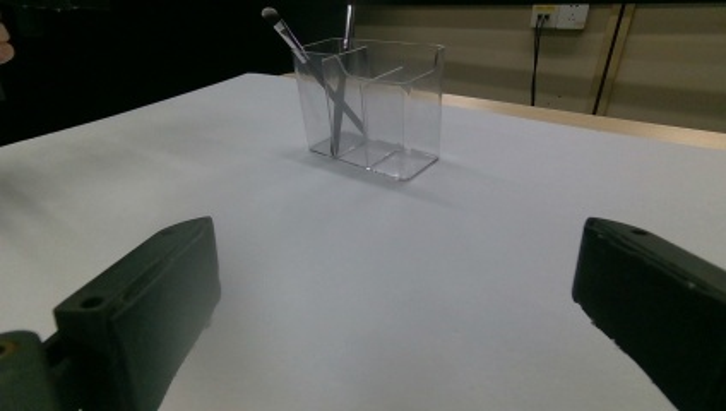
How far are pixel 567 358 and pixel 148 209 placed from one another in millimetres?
319

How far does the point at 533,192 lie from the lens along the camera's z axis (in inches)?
11.42

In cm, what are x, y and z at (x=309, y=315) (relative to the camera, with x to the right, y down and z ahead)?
(-3.0, 6.2, 20.6)

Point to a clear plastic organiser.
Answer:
[377,107]

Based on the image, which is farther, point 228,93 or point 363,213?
point 228,93

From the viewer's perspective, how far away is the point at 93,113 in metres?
0.830

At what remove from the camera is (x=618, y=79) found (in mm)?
1235

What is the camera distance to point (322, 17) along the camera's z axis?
1277 mm

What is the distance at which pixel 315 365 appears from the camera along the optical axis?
180 mm

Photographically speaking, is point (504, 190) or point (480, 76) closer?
point (504, 190)

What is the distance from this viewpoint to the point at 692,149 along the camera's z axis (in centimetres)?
32.5

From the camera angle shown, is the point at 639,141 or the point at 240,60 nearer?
the point at 639,141

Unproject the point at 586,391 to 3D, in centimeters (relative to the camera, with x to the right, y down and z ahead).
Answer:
(9.6, 8.0, 15.8)

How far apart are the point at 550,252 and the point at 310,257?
0.153 metres

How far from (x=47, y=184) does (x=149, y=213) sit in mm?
155

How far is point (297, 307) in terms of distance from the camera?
0.212 m

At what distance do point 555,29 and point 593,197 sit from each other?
1.241 m

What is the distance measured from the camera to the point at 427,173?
1.076 ft
